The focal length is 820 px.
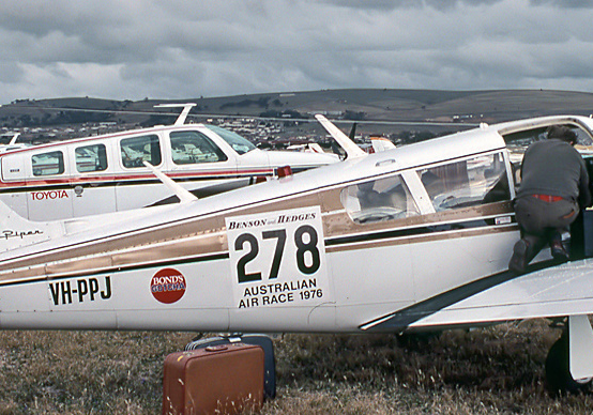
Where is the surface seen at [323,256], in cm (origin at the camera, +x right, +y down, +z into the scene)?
(21, 37, 637)

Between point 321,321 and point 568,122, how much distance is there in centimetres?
280

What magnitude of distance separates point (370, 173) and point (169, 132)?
780cm

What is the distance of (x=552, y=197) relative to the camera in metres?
6.36

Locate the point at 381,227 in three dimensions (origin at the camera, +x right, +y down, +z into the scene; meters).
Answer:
(0.66, 0.15, 6.42)

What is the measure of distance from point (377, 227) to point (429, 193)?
0.51 m

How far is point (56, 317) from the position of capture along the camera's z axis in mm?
6227

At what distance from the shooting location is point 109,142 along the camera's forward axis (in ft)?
43.9

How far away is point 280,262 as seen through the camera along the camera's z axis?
20.8ft

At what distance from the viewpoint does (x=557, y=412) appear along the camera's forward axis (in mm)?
6031

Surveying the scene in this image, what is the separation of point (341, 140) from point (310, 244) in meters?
2.01

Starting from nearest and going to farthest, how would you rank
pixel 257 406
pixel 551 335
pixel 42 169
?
1. pixel 257 406
2. pixel 551 335
3. pixel 42 169

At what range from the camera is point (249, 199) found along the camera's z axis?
6.47 m

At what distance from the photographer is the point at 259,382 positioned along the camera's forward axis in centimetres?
621

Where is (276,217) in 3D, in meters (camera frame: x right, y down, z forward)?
(-0.15, 0.08, 6.37)

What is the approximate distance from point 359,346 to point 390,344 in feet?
1.02

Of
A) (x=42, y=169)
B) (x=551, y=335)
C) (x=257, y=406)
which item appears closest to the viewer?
(x=257, y=406)

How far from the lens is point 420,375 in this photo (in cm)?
692

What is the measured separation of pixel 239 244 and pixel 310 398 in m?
1.34

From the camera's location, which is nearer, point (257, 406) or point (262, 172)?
point (257, 406)

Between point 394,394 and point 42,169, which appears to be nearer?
point 394,394

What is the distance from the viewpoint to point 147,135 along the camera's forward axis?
1362 centimetres

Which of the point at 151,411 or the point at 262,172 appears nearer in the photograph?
the point at 151,411
